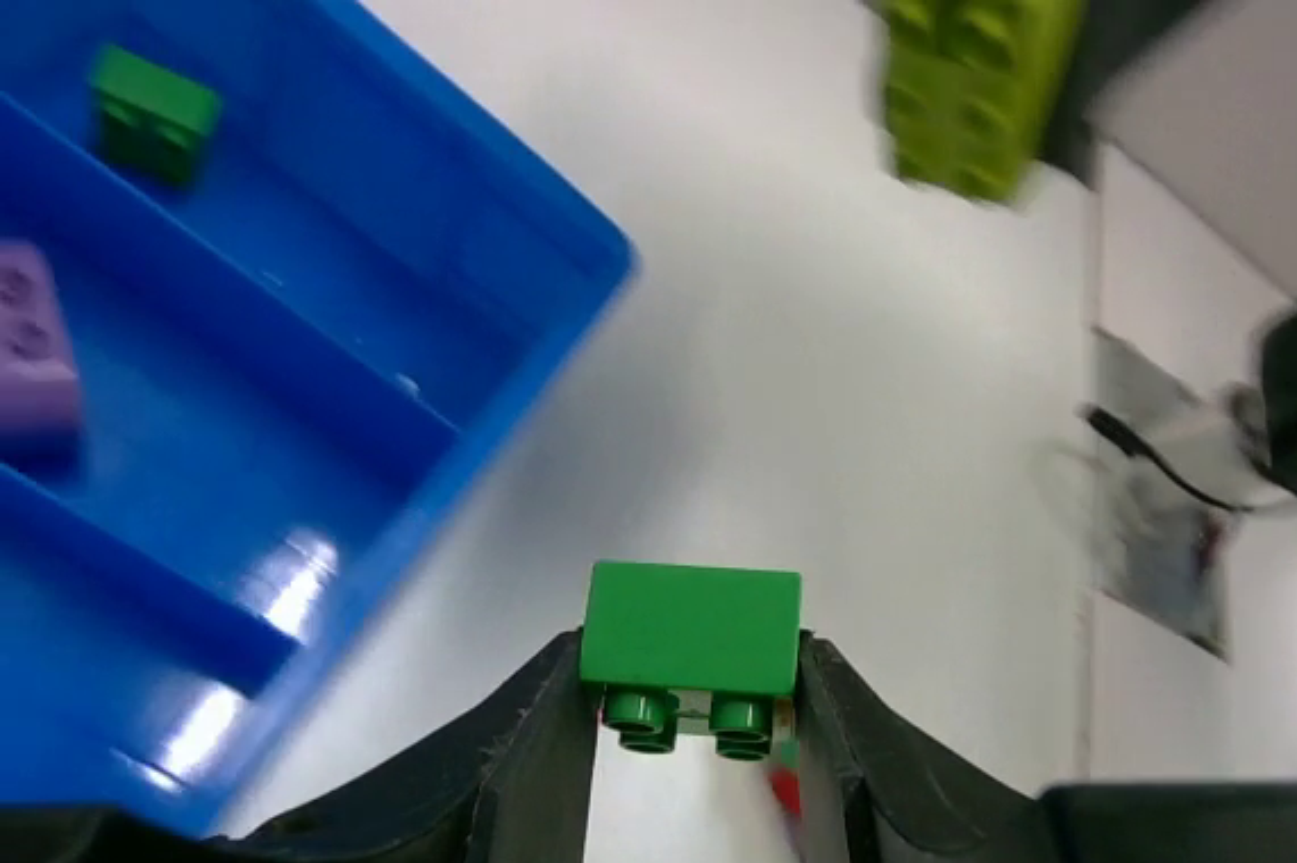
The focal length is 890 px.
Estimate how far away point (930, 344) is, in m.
0.514
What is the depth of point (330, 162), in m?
0.323
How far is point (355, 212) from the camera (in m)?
0.337
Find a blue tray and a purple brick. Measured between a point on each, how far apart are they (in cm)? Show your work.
Blue tray: at (314, 334), depth ≈ 27.2 cm
Purple brick: at (37, 364), depth ≈ 24.0 cm
Offset in the image plane ≈ 6.3 cm
Depth offset = 27.2 - 24.0 = 3.2 cm
Total distance = √(offset in the image plane² + depth offset²) = √(6.3² + 3.2²) = 7.1 cm
